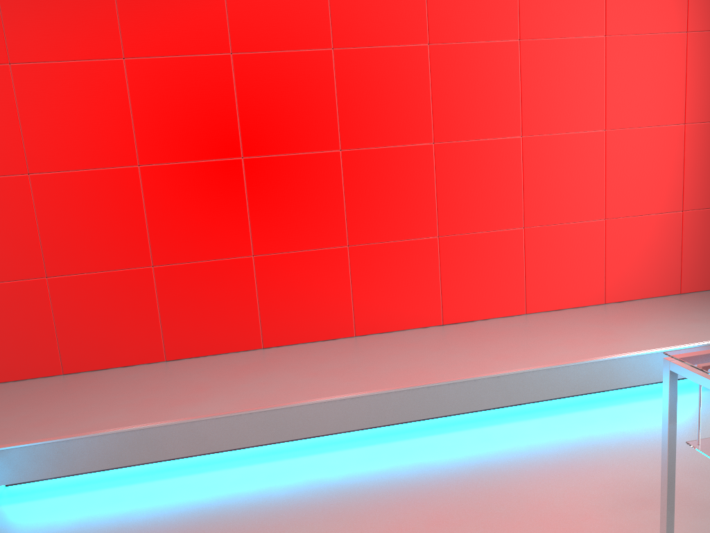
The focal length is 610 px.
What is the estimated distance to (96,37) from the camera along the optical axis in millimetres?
2857

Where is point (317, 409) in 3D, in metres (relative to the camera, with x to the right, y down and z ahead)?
(-0.16, 0.59, 2.53)

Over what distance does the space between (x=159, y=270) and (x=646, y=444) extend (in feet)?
7.71

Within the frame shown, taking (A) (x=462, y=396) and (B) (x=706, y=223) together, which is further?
(B) (x=706, y=223)

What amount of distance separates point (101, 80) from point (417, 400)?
6.79ft

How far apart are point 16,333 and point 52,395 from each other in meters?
0.43

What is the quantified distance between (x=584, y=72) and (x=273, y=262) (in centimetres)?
197

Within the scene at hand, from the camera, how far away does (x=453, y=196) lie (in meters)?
3.32

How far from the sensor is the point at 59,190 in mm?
2939

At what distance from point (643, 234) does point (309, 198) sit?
1.97m

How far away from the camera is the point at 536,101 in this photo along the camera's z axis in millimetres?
3318

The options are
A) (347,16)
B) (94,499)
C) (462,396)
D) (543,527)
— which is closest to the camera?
(543,527)

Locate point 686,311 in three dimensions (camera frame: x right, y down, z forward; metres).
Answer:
(1.80, 0.25, 3.34)

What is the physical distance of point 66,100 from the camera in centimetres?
288

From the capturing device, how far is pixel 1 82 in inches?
111

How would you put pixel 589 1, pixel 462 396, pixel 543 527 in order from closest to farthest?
pixel 543 527, pixel 462 396, pixel 589 1

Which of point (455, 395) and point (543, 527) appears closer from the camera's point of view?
point (543, 527)

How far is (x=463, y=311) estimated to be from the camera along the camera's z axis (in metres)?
3.45

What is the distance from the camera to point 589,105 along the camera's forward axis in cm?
338

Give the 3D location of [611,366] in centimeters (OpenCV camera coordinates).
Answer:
(115, 45, 276)

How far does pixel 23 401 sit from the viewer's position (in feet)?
9.09

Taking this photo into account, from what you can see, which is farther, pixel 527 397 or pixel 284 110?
pixel 284 110

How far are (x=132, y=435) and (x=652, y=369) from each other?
2.27 metres
